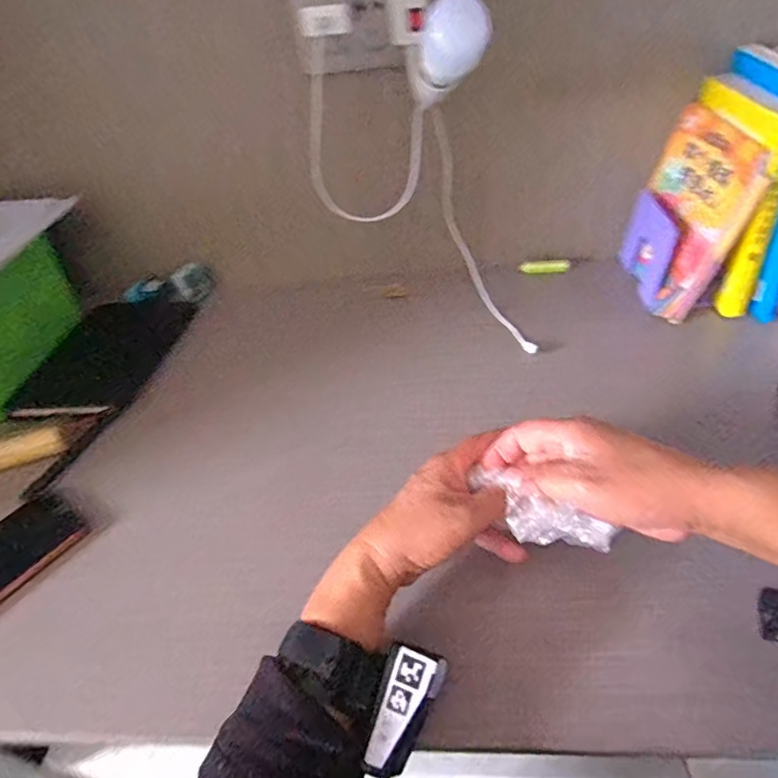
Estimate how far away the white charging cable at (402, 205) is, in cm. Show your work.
Opposite edges: (311, 76), (537, 352)
Real size ~ 41.2 cm
Apparent size = sqrt((537 - 311)**2 + (352 - 76)**2) = 357 px
Focal length ~ 530 px
Depth = focal length * real size / apparent size = 530 * 41.2 / 357 = 61.2 cm
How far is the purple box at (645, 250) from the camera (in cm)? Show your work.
Opposite edges: (644, 188), (652, 312)
Real size ~ 15.3 cm
Apparent size = sqrt((652 - 644)**2 + (312 - 188)**2) = 124 px
Depth = focal length * real size / apparent size = 530 * 15.3 / 124 = 65.4 cm
